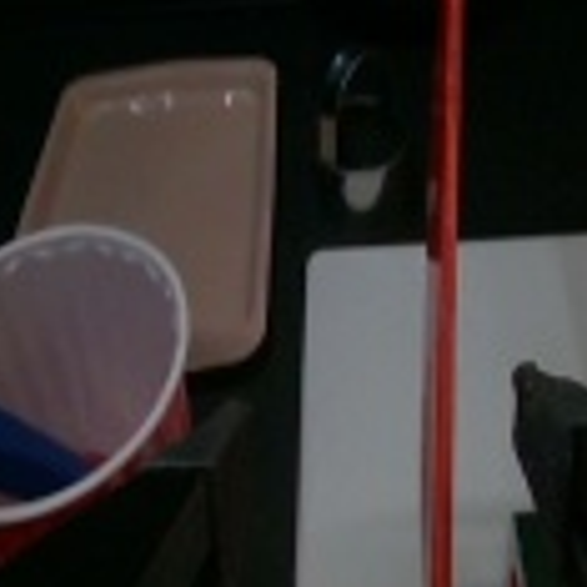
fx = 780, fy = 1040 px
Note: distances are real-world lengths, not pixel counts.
Question: how far apart the spot at pixel (x=158, y=559) and the spot at pixel (x=569, y=433)
Answer: 0.062 m

Question: Need the closer of the spot at pixel (x=67, y=584) and the spot at pixel (x=203, y=539) to the camera.
Answer: the spot at pixel (x=67, y=584)

Question: How far away does the spot at pixel (x=218, y=454) sit from the point where this was shot?
Answer: 0.122 m

Question: What distance separates the spot at pixel (x=569, y=433) from the camera?
Answer: 0.115 m

